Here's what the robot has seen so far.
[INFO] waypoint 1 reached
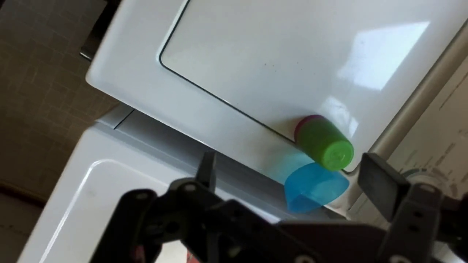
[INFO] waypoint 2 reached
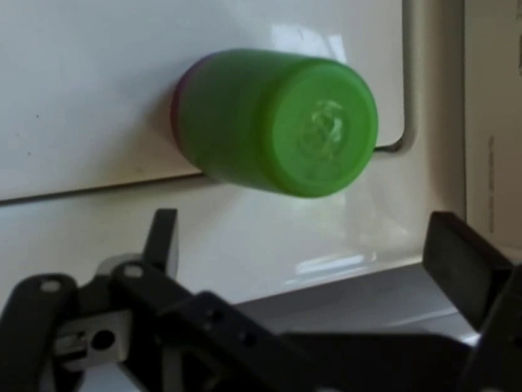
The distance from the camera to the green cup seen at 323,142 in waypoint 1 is 42 cm.
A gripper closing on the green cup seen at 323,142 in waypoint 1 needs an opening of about 6 cm.
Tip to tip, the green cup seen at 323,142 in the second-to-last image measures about 11 cm.
